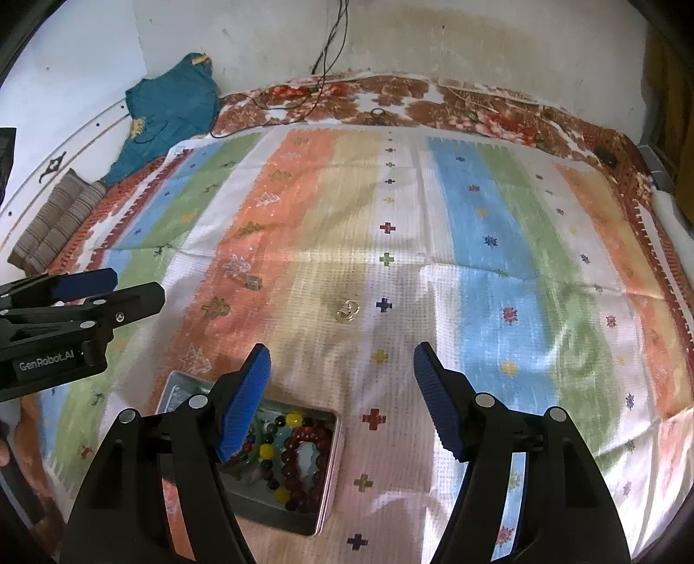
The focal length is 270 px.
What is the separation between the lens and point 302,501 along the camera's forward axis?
15.3 cm

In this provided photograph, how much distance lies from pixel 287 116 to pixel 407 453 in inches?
30.03

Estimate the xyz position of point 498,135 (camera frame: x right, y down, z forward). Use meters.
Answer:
(0.390, -0.381, 0.524)

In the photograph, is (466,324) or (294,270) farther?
(294,270)

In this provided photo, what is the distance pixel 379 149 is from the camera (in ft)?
1.515

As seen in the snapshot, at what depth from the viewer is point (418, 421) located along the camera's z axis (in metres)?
0.192

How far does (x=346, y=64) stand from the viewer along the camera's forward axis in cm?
65.5

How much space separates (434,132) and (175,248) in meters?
0.580

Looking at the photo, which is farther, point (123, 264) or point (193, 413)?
point (123, 264)

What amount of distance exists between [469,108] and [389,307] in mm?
662

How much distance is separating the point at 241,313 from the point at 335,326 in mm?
105

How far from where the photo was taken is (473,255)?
297 millimetres

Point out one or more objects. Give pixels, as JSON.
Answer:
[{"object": "metal tin", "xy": [322, 489]}]

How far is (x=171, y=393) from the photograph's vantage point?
6.48 inches

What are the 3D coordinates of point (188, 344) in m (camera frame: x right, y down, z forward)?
(-0.171, 0.066, 0.247)

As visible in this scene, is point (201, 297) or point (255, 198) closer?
point (201, 297)

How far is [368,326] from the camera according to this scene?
0.835ft

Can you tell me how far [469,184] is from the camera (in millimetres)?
387
